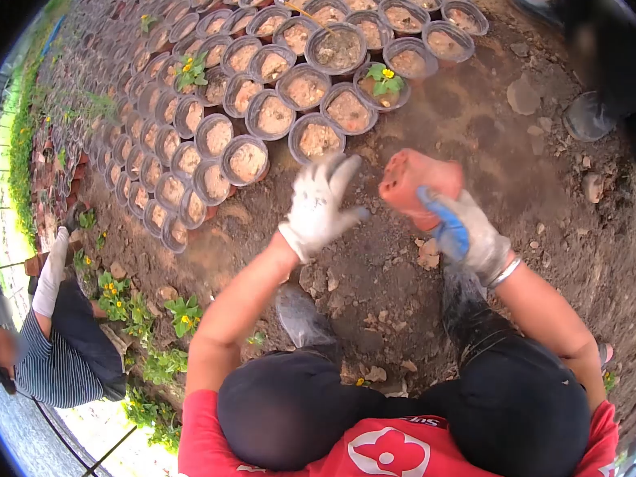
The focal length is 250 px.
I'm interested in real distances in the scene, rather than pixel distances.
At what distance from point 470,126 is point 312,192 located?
14.12 inches

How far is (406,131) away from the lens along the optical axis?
0.436 metres

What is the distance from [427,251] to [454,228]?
0.244 metres

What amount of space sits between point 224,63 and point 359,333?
672mm

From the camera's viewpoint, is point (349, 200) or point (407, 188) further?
point (349, 200)

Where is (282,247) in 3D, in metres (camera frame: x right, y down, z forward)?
(-0.051, 0.012, 0.350)

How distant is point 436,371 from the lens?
0.510m

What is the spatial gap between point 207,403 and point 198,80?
0.579m

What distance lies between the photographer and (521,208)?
41.1cm

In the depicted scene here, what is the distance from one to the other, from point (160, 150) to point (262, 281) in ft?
1.518

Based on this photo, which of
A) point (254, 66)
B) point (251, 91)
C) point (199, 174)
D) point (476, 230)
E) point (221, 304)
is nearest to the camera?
point (476, 230)

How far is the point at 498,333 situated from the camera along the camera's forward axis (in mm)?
254

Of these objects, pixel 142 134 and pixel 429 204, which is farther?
pixel 142 134

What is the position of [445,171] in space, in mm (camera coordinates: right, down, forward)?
(149, -81, 259)

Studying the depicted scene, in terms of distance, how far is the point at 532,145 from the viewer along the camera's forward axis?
1.172ft

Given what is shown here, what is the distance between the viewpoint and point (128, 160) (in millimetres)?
533

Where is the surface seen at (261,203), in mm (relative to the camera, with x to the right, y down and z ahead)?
(-125, -77, 535)

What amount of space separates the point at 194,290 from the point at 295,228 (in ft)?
1.555

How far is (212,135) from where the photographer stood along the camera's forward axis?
1.583 ft

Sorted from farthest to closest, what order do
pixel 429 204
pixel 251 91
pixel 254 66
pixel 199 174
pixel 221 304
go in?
1. pixel 199 174
2. pixel 251 91
3. pixel 254 66
4. pixel 221 304
5. pixel 429 204

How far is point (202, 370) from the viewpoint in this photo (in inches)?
9.69

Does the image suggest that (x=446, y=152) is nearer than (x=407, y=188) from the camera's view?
No

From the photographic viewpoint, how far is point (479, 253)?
235mm
